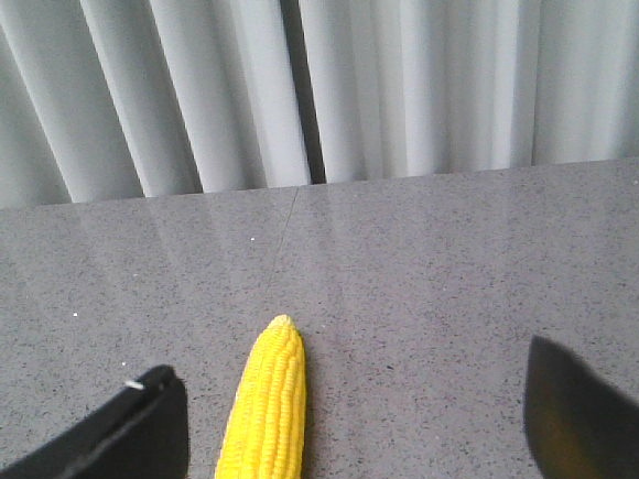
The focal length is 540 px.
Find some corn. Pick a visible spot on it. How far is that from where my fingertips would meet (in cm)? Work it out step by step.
Where the fingertips would meet: pixel (363, 400), depth ~ 11.7 cm
Corn: pixel (258, 468), depth ~ 31.7 cm
Forward = object depth - fingertip depth = 31.7 - 11.7 = 20.0 cm
Right of the fingertips ~ -5.6 cm
Down from the fingertips ~ 9.4 cm
Distance = sqrt(forward**2 + right**2 + down**2) = sqrt(20.0**2 + (-5.6)**2 + 9.4**2) = 22.8 cm
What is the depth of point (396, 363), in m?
0.439
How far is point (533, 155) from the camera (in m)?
0.746
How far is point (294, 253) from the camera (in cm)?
60.2
